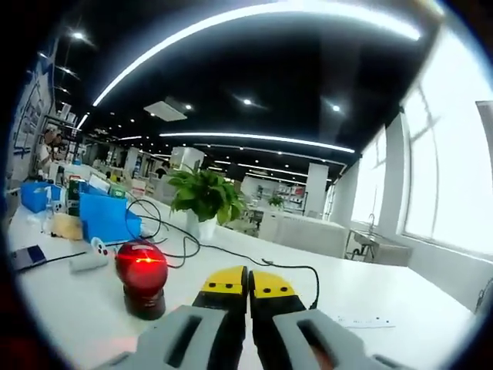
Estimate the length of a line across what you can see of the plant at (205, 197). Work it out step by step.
True span ≈ 20.9 cm
Endpoints: (203, 220), (209, 170)
Apparent span = √((209 - 203)² + (220 - 170)²) = 50 px
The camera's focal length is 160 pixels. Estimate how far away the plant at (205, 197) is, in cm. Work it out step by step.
Distance from the camera = focal length · true span / apparent span = 160 · 20.9 / 50 = 66.9 cm
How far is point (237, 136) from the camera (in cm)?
418.7
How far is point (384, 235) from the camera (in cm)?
167.5
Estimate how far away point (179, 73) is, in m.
2.158
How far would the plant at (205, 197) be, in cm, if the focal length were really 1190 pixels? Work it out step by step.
Distance from the camera = focal length · true span / apparent span = 1190 · 20.9 / 50 = 497.4 cm
